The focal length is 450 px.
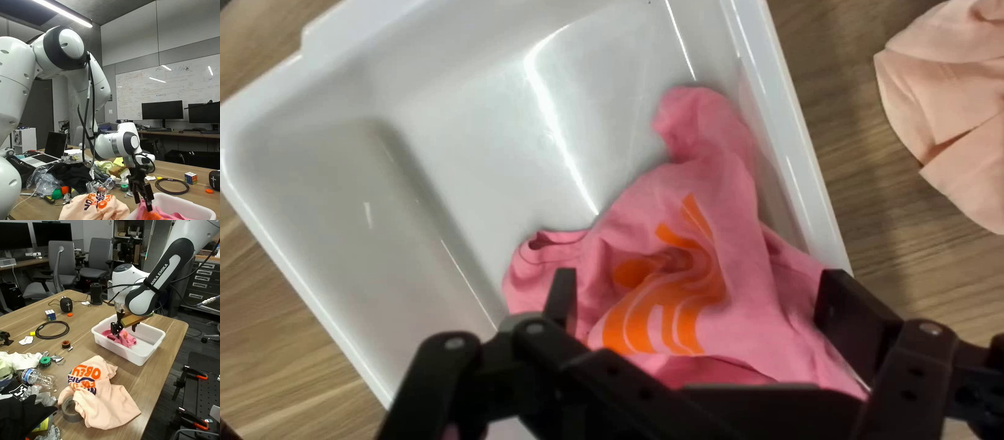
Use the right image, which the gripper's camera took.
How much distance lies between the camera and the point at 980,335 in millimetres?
296

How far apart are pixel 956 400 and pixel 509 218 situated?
26.9 centimetres

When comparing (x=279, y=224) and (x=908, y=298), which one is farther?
(x=908, y=298)

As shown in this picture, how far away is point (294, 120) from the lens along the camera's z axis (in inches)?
9.28

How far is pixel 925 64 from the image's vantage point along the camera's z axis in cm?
22.7

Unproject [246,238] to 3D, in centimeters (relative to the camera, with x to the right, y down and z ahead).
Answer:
(-31.4, 1.3, 38.5)

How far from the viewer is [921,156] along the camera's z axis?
0.254 metres

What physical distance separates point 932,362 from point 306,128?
0.978 ft

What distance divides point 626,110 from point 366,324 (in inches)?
8.06

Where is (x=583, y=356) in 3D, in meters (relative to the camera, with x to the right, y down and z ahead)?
(-0.007, 0.029, 0.098)

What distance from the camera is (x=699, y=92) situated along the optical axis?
0.246m

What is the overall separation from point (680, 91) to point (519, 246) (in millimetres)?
161

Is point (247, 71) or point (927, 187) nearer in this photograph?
point (927, 187)

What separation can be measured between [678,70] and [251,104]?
214 mm

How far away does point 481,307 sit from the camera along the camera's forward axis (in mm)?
359

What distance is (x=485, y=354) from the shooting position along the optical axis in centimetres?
11.2

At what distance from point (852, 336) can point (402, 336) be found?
10.41 inches

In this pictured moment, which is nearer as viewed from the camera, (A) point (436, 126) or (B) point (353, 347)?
(B) point (353, 347)

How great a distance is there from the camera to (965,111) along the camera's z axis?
231 millimetres

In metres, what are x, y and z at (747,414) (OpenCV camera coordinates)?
(0.026, 0.038, 0.088)

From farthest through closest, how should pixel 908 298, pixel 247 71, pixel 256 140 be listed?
pixel 247 71 → pixel 908 298 → pixel 256 140

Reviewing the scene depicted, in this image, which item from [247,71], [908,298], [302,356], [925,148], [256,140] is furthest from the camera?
[302,356]

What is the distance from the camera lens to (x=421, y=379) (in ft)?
0.311
